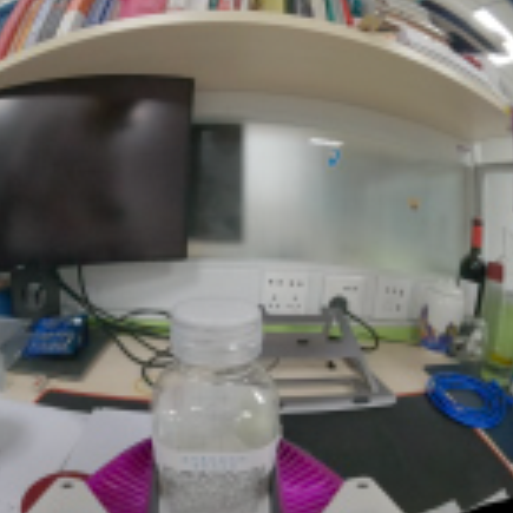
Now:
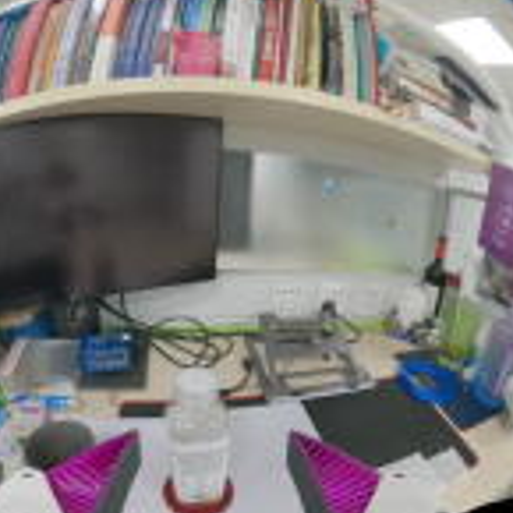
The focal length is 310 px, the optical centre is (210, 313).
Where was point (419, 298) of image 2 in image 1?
[454, 293]
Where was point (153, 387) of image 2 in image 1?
[93, 380]
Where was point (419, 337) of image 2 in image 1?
[456, 348]
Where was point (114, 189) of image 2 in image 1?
[69, 149]
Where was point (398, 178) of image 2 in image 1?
[416, 152]
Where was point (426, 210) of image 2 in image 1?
[455, 193]
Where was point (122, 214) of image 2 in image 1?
[74, 175]
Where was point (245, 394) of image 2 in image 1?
hidden
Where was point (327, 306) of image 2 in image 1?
[335, 302]
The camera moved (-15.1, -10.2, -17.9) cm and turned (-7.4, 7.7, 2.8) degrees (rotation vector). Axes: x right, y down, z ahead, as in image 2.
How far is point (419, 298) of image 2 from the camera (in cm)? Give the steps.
In image 1: (454, 293)
Lens distortion: too large to triangulate
Depth ≈ 78.8 cm
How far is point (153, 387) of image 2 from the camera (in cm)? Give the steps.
In image 1: (93, 380)
Lens distortion: too large to triangulate
Depth ≈ 68.5 cm
